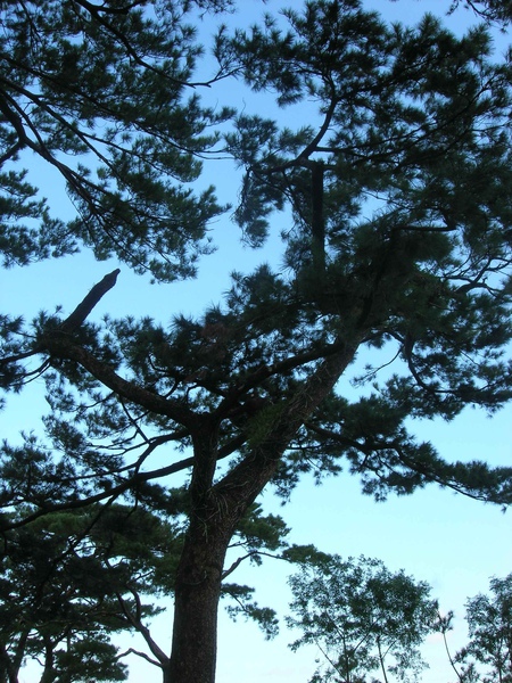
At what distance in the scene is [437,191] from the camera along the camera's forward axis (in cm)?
324

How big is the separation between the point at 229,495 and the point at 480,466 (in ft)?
6.54

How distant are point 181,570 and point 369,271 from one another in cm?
185

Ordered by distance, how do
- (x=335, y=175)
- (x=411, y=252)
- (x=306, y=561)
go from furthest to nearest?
(x=306, y=561) → (x=335, y=175) → (x=411, y=252)

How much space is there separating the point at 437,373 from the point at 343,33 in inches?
101

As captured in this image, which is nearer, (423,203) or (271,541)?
(423,203)

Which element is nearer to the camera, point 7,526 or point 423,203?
point 423,203

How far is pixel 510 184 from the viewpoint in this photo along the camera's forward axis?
3.24m

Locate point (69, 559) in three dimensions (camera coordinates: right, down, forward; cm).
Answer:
(-139, 162, 480)

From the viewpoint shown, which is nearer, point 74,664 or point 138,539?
point 138,539

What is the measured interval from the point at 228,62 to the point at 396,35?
106 centimetres

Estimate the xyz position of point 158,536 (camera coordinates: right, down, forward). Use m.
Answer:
(-1.29, 2.58, 8.52)

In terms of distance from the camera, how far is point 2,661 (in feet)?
30.0

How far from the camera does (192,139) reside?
4.58 m

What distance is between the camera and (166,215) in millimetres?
4805

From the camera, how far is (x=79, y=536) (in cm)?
458

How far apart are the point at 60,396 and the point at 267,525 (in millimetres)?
5528

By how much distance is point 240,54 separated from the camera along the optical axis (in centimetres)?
409

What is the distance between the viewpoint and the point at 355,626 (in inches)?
306

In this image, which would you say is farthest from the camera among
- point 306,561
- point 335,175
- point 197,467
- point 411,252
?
point 306,561

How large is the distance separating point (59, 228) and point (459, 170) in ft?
10.7

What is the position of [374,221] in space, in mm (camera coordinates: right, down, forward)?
(599, -605, 3242)

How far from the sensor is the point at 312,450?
5020mm
